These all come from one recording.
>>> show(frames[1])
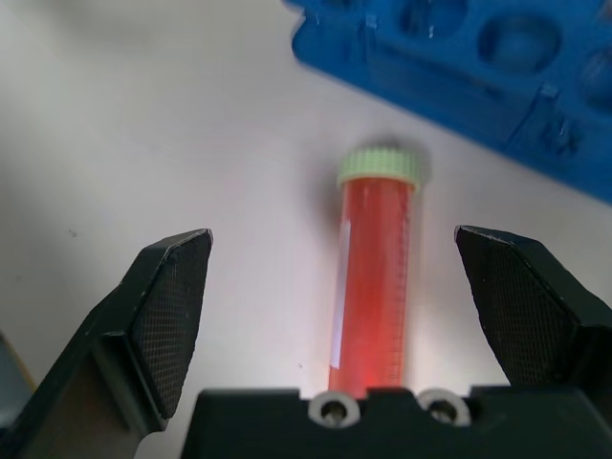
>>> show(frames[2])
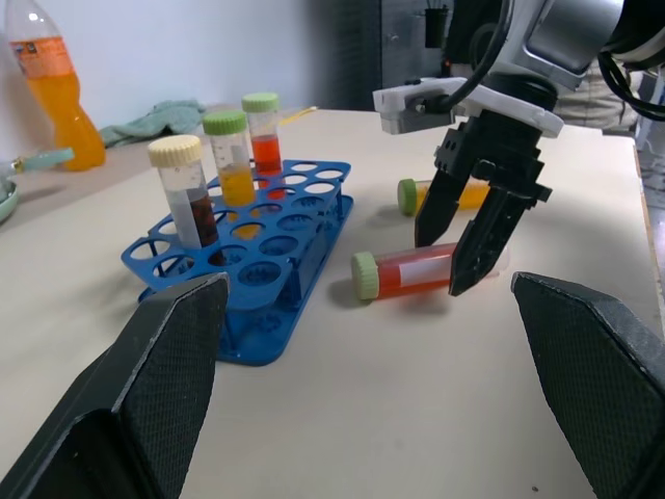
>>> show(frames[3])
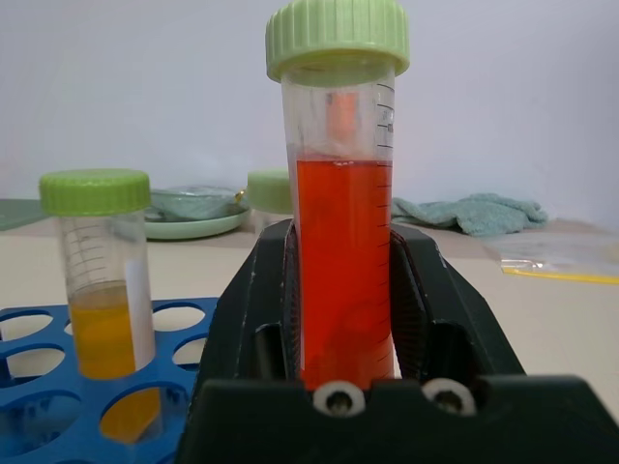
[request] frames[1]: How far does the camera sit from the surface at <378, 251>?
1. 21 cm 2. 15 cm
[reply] 2.
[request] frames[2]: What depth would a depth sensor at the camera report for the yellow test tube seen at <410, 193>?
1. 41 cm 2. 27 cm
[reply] 1.
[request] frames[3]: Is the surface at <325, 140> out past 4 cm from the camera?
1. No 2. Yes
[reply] 2.
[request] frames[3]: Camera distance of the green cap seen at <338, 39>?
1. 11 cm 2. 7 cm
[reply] 2.
